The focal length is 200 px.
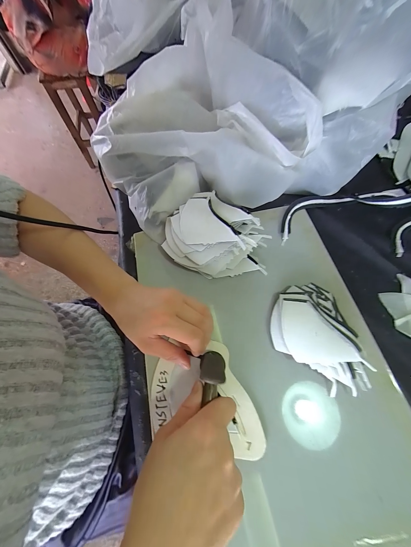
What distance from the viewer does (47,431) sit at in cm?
15.4

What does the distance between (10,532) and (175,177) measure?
0.358 m

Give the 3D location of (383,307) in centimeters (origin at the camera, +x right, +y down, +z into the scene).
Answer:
(26.1, 5.0, 29.6)

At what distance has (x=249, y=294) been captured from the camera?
286 mm

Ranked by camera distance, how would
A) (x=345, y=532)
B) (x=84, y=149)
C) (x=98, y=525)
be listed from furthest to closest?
(x=84, y=149) → (x=98, y=525) → (x=345, y=532)

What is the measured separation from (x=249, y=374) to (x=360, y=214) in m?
0.345

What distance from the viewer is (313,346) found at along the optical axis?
23.5 centimetres

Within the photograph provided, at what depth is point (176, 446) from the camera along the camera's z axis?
0.159 m

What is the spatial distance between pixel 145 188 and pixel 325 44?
0.837ft

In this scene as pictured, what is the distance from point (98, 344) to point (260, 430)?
0.249 metres

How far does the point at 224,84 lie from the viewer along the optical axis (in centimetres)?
27.5

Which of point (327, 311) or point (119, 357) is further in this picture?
point (119, 357)

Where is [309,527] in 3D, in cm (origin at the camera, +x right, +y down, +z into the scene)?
(9.9, 24.1, 19.2)

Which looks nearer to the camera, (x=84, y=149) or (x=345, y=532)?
(x=345, y=532)

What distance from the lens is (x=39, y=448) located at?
0.479ft

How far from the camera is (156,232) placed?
315 millimetres

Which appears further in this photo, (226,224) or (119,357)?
(119,357)

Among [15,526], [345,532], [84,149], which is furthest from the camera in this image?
[84,149]

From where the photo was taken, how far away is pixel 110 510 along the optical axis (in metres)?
0.282

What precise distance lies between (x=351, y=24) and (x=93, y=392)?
0.489 m

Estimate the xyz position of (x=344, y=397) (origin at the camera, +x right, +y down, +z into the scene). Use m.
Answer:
(0.158, 0.141, 0.230)

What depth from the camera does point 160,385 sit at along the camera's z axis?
236 millimetres

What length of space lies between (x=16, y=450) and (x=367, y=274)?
1.426 ft
